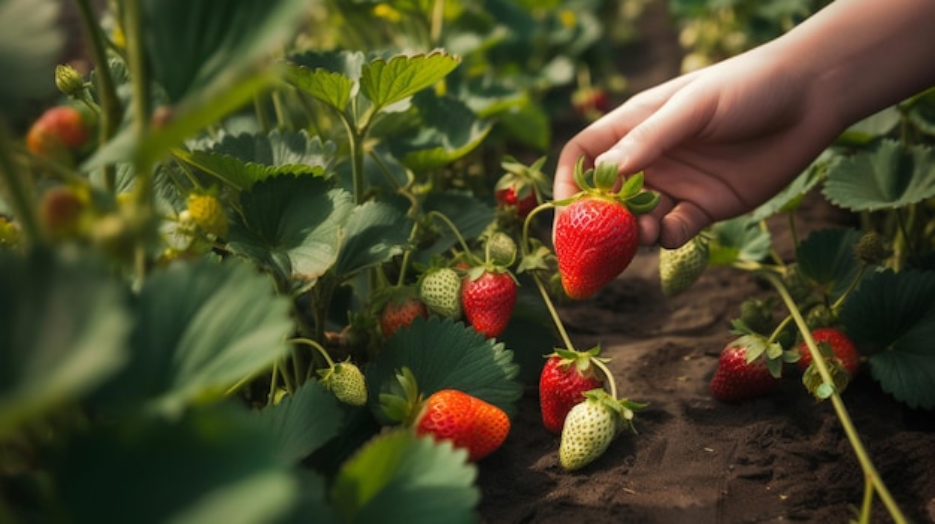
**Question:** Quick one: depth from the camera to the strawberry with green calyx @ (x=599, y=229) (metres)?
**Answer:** 0.566 metres, roughly.

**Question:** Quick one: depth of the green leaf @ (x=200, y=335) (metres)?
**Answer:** 0.436 metres, roughly.

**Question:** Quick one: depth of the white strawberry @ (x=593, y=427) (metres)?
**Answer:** 0.557 metres, roughly.

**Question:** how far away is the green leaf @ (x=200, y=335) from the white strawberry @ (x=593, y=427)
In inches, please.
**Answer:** Roughly 7.4 inches.

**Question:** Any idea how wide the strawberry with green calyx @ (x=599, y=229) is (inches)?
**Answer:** Around 1.4 inches, I'd say.

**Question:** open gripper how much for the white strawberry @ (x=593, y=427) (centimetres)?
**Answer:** Approximately 2.1 centimetres.

